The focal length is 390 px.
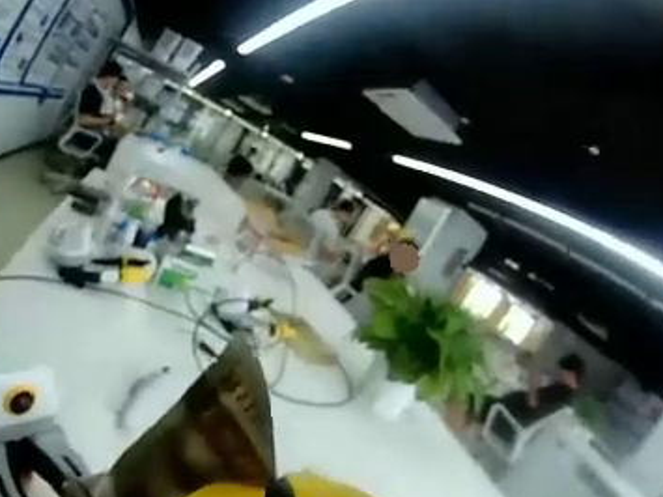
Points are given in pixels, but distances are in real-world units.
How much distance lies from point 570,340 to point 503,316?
99.8cm

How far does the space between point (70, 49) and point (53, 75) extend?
0.371 metres

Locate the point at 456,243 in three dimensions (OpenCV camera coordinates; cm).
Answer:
(172.0, -9.4, 526.9)

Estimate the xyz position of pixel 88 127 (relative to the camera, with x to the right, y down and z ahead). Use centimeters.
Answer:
(-205.4, -113.0, 288.6)

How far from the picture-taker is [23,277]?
0.515m

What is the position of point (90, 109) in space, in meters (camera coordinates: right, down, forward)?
(-2.057, -1.315, 2.894)

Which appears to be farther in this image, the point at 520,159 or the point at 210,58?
the point at 210,58

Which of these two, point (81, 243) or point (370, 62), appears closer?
point (81, 243)

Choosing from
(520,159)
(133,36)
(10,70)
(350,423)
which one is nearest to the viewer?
(350,423)

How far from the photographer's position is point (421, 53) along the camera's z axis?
10.263 feet

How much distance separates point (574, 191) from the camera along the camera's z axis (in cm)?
342.4

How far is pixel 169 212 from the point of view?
1.010 m

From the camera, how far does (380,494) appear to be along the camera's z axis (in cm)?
58.5

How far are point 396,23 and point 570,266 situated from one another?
11.931ft

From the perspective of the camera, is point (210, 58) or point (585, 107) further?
point (210, 58)

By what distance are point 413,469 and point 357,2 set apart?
332.5 cm

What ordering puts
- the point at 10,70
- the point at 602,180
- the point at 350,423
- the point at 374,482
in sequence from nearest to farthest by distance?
the point at 374,482
the point at 350,423
the point at 10,70
the point at 602,180

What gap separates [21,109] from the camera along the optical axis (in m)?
2.847

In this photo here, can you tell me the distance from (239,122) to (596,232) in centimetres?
458.7

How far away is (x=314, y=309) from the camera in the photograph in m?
1.374

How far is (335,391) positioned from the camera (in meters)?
0.883

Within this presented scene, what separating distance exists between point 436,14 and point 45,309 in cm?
301.3

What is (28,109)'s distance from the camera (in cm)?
303.6
